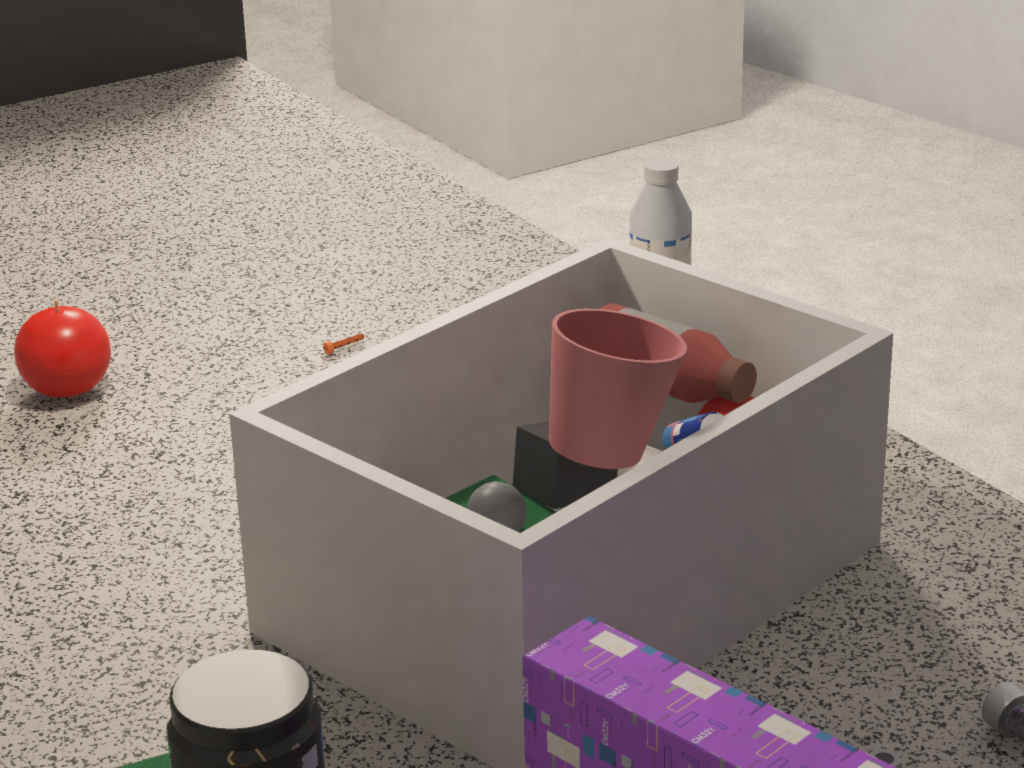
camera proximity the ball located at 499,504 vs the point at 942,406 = ball located at 499,504
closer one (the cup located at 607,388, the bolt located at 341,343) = cup
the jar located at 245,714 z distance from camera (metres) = 1.14
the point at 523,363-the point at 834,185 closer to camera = point at 523,363
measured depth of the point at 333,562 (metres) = 1.37
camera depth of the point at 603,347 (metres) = 1.45
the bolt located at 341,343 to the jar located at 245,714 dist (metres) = 0.74
